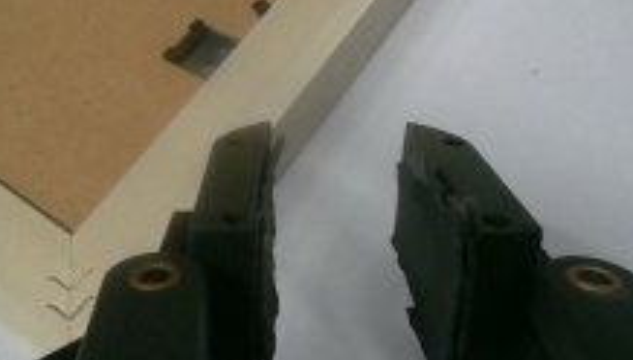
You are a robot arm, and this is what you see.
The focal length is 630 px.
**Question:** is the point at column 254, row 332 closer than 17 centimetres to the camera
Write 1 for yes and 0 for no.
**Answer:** 1

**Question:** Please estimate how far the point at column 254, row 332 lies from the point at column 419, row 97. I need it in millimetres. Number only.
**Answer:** 101

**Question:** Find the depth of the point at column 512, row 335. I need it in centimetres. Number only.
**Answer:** 7.7

